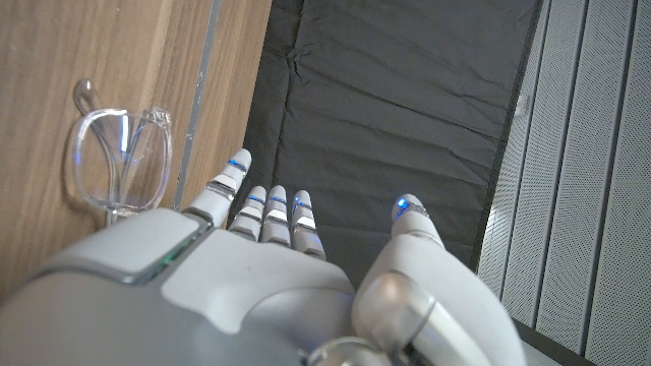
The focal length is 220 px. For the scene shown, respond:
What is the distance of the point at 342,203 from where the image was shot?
661 mm

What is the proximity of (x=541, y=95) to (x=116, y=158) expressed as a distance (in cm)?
196.3

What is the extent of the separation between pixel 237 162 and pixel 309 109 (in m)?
0.529

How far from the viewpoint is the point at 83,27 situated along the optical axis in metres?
0.112

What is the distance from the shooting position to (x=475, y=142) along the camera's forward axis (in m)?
0.759

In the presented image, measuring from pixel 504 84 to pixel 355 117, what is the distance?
0.545m

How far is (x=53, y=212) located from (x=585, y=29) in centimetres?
209.3

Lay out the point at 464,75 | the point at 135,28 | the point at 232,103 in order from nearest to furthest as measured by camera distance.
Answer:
the point at 135,28 < the point at 232,103 < the point at 464,75

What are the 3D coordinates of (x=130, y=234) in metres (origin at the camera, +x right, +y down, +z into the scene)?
(-0.049, 0.011, 0.058)

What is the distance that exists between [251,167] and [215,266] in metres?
0.536

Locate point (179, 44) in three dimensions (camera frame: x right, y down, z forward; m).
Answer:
(-0.121, -0.114, 0.193)

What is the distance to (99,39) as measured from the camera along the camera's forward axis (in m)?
0.121

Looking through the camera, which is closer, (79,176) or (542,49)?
(79,176)

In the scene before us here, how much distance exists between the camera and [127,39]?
0.457ft

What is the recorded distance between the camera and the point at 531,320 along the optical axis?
3.896 ft

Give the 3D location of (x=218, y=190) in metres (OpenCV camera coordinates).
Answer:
(-0.043, 0.001, 0.095)

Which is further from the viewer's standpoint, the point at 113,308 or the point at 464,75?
the point at 464,75

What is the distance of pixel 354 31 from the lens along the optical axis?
0.652 m

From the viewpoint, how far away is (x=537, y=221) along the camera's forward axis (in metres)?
1.257

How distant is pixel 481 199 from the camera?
785 millimetres

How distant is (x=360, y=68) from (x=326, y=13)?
16.4 centimetres

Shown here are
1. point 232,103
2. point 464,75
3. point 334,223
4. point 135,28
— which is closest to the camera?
point 135,28

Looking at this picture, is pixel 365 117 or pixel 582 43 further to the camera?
pixel 582 43
